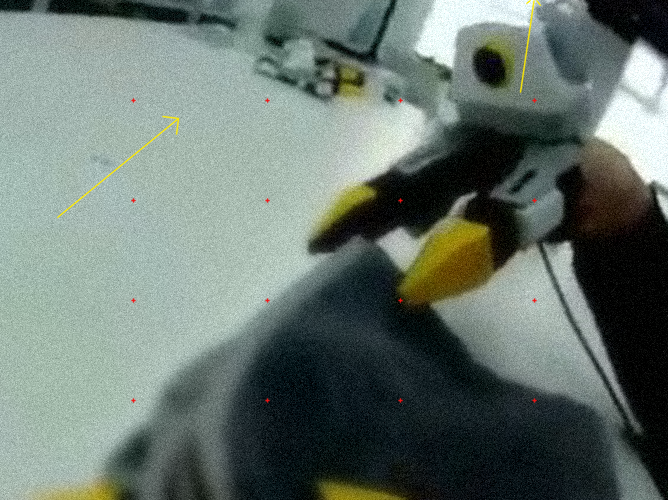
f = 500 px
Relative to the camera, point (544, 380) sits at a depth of 38 cm.
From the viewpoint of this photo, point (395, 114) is 140 cm away.
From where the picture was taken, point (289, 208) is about 43 cm away.
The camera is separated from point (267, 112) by 72 cm.
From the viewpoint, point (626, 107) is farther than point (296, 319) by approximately 485 cm.
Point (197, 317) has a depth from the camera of 25 cm.
